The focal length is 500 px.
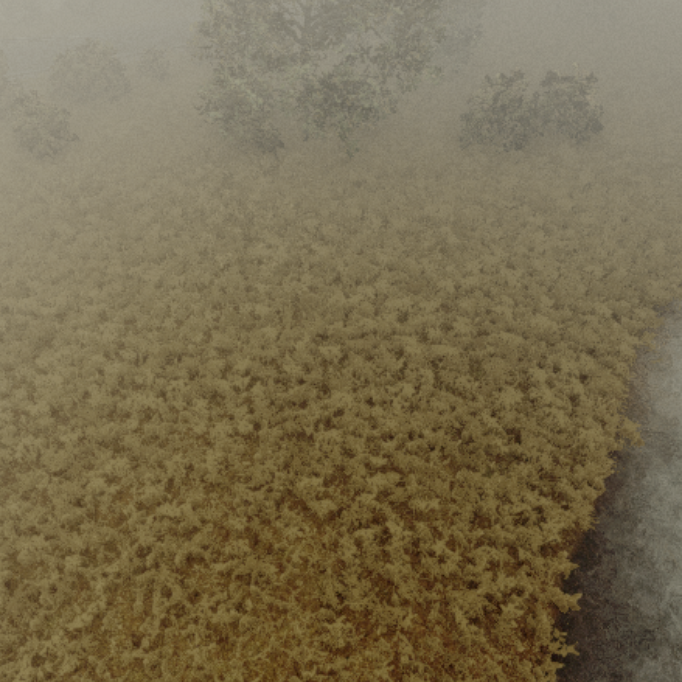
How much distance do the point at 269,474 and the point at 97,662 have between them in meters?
5.08

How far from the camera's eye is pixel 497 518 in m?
12.0

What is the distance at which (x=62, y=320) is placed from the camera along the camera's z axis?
1558cm

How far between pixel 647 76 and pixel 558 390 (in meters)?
33.6

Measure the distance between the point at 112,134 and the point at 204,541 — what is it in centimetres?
2345

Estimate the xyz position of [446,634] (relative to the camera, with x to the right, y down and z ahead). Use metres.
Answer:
(2.04, 5.85, 10.16)

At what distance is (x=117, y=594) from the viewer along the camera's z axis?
9.92 metres

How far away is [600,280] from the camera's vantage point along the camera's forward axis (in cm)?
1936

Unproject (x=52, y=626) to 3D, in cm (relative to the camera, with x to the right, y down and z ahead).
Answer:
(-581, 574, 935)

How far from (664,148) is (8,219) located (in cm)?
3118

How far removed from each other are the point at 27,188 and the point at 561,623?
2443cm

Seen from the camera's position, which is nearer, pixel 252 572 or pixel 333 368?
pixel 252 572

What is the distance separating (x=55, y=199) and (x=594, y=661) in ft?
76.5

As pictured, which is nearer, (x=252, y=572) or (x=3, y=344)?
(x=252, y=572)

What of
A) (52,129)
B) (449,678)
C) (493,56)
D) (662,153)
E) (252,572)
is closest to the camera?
(449,678)

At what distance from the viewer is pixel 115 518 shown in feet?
36.3

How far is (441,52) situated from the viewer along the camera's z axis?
3254 cm

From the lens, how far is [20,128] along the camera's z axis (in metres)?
23.0

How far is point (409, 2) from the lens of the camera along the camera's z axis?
1990 centimetres

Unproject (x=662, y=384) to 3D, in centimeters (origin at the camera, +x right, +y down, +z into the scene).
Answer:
(937, 130, 1588)

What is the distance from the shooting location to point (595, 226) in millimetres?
21612

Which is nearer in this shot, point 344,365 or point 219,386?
point 219,386

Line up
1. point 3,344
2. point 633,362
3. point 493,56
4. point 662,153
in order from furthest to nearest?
point 493,56
point 662,153
point 633,362
point 3,344
